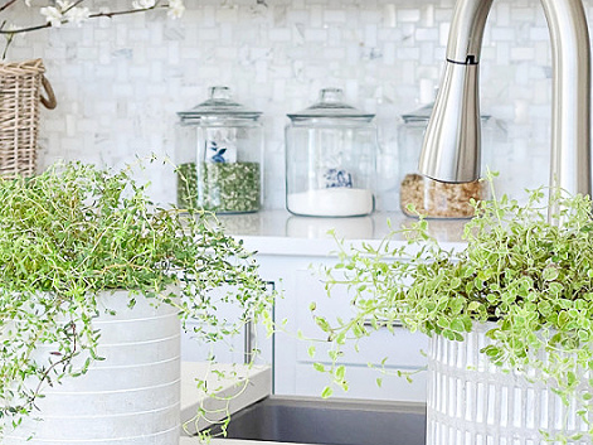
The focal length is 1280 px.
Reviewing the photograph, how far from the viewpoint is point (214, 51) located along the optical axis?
3213 millimetres

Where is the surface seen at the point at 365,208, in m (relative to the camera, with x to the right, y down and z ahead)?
(0.16, -0.03, 3.01)

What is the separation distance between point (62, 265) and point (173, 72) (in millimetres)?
2416

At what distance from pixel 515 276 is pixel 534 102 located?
228 centimetres

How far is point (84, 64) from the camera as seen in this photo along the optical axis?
3.31 m

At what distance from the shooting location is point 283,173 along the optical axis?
3219mm

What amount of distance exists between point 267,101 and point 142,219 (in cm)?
228

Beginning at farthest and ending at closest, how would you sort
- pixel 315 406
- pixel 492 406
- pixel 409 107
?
pixel 409 107, pixel 315 406, pixel 492 406

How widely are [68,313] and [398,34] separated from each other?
7.58 feet

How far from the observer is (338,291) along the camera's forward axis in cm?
259

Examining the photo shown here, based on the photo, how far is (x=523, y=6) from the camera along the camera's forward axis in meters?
3.02

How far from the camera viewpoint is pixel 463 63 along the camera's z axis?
1.05 metres

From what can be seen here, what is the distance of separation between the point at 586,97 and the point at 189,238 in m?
0.33

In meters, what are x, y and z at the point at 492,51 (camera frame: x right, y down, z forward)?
(0.47, -0.41, 3.05)

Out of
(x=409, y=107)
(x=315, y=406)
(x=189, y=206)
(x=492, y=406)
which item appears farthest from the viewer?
(x=409, y=107)

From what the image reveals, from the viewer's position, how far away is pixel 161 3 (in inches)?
126

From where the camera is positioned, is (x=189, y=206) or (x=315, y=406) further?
(x=315, y=406)

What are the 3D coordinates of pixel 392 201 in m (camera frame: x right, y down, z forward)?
(0.23, -0.05, 3.16)

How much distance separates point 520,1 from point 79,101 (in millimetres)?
1153

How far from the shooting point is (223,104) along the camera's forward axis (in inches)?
121

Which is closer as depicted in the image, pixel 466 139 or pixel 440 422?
pixel 440 422

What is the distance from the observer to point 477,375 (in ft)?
2.71

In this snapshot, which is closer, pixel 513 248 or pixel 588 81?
pixel 513 248
